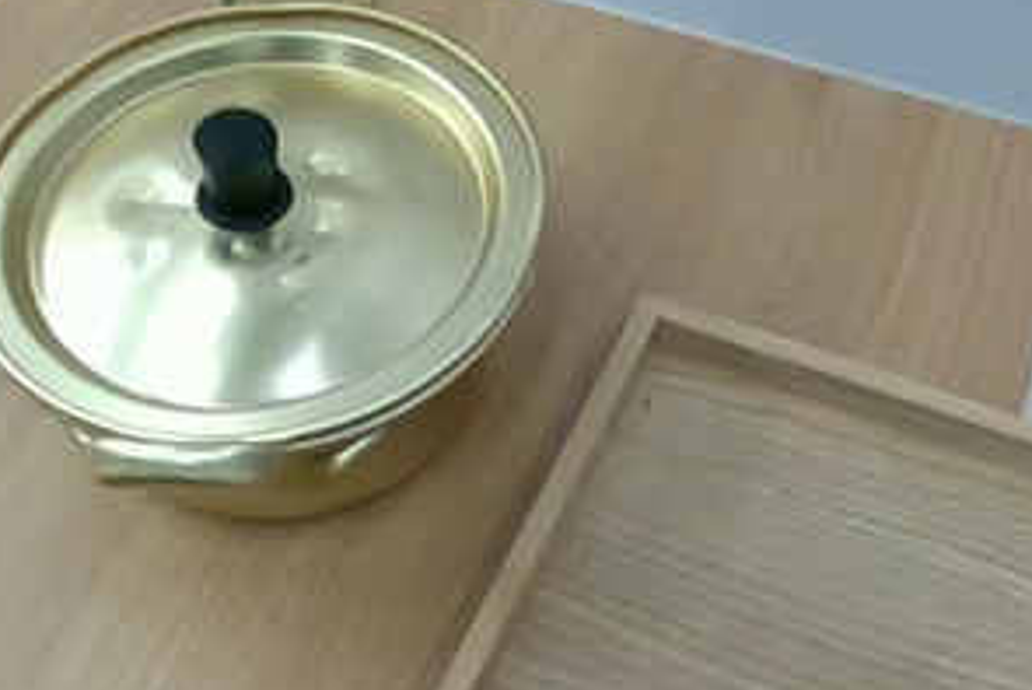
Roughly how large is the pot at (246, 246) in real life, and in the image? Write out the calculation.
Physical span ≈ 16.7 cm
Edge pixels: (102, 53), (442, 444)
Apparent span = √((442 - 102)² + (444 - 53)²) = 518 px
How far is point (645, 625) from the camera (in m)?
0.391
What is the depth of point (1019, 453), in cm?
40.7
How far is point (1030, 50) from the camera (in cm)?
47.8
